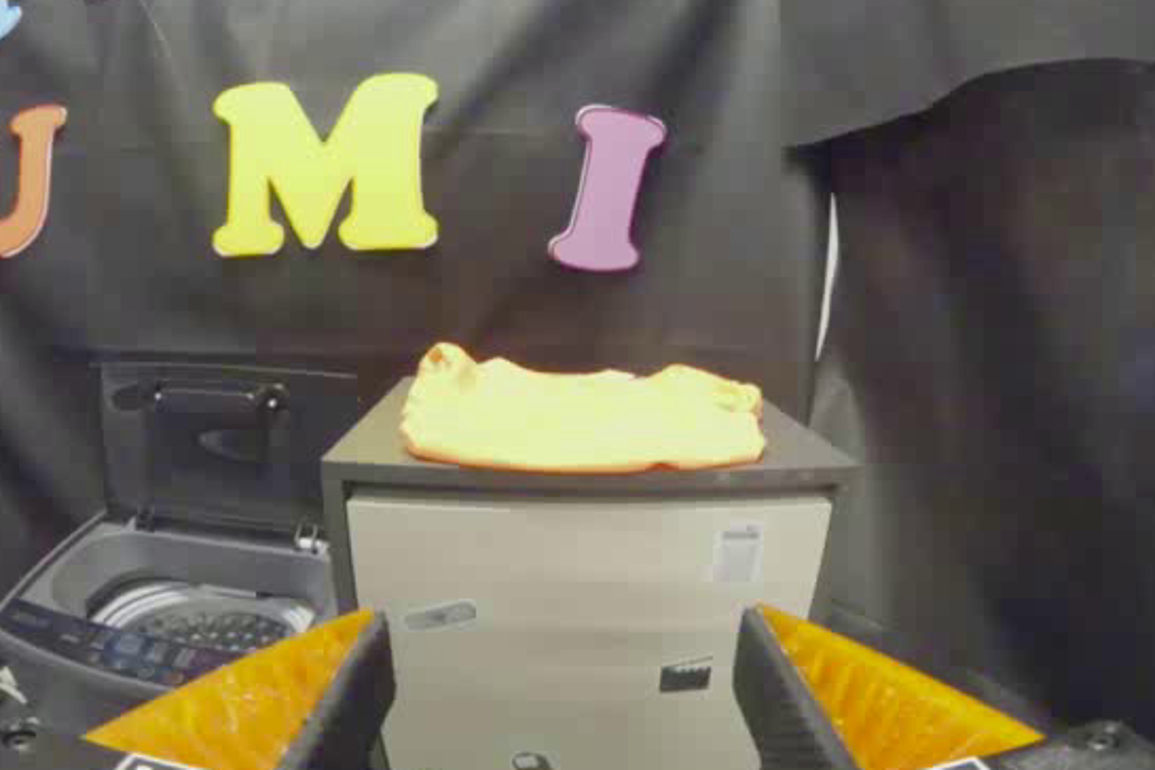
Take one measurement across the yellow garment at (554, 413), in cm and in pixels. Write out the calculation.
Real size ≈ 27.4 cm
Edges: (406, 399), (762, 434)
Apparent size = √((762 − 406)² + (434 − 399)²) = 358 px
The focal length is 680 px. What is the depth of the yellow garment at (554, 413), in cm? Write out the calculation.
Distance = focal length × real size / apparent size = 680 × 27.4 / 358 = 52.0 cm
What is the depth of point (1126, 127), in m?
0.48
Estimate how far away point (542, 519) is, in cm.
44.8
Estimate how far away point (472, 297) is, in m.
1.04
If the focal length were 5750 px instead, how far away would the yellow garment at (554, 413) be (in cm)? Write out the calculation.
Distance = focal length × real size / apparent size = 5750 × 27.4 / 358 = 440.1 cm
